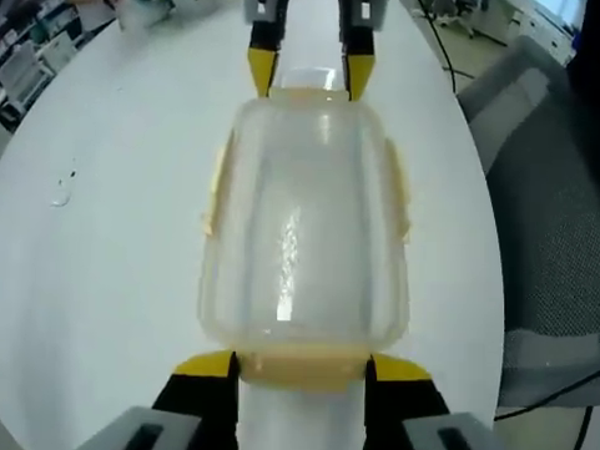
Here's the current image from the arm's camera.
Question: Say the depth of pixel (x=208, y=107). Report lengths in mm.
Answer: 324 mm.

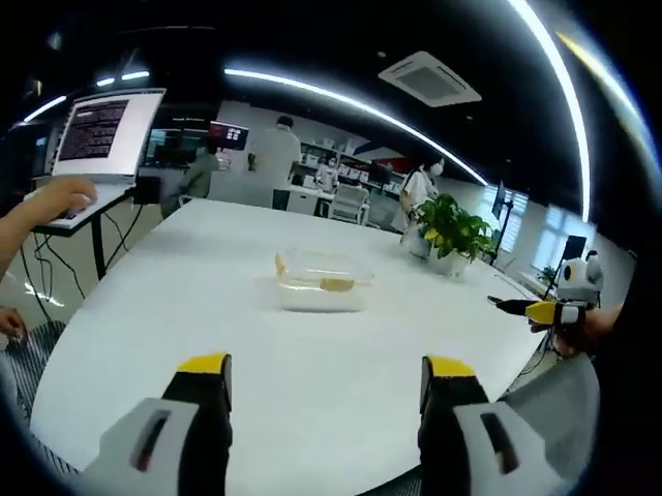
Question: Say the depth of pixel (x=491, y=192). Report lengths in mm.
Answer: 4531 mm.

